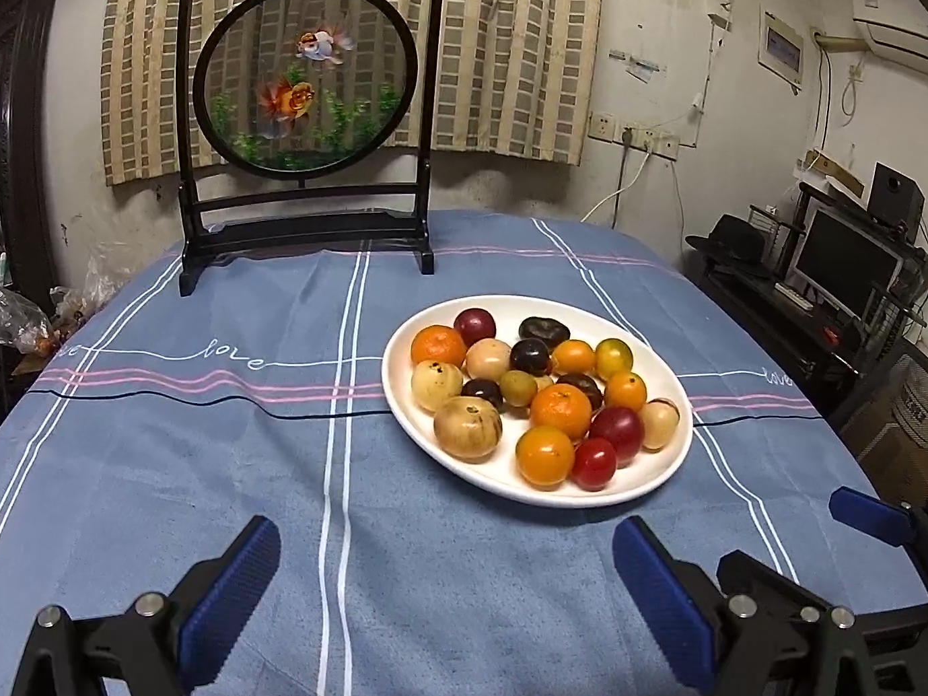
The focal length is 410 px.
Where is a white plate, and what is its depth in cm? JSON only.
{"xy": [659, 463], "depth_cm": 26.6}
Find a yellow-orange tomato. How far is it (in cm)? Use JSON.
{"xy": [544, 448], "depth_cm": 25.0}
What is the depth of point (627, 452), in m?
0.268
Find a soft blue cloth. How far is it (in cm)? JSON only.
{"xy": [446, 667], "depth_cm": 17.5}
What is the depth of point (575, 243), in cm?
62.5
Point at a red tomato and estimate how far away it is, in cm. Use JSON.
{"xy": [596, 457], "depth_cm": 25.2}
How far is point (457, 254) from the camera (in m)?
0.575
